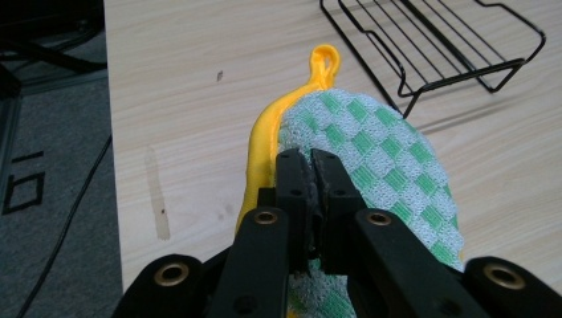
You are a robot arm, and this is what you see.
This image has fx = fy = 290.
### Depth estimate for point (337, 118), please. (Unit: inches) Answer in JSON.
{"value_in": 5.4}

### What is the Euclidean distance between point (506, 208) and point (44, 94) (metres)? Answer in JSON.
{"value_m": 1.502}

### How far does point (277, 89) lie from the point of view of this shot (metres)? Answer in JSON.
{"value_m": 0.293}

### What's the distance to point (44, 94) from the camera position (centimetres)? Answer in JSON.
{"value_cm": 115.7}

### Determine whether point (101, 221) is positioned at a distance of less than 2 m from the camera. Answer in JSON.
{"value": true}

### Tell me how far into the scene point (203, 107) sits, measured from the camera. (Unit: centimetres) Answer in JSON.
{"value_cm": 28.1}

